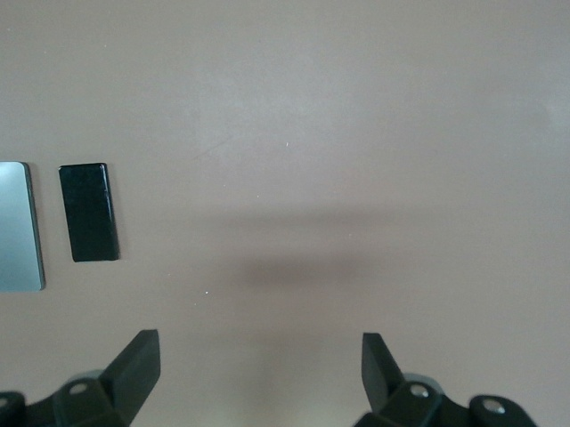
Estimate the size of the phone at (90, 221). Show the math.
Actual size ≈ 15.5 cm
Endpoints: (82, 164), (96, 260)
Size in pixels = √((96 − 82)² + (260 − 164)²) = 97 px
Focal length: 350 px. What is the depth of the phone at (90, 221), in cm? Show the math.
Distance = focal length × actual size / size in pixels = 350 × 15.5 / 97 = 55.9 cm
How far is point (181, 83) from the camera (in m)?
0.52
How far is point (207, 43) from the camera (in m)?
0.51
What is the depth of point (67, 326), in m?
0.58
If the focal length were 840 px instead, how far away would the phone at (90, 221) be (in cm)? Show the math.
Distance = focal length × actual size / size in pixels = 840 × 15.5 / 97 = 134.2 cm
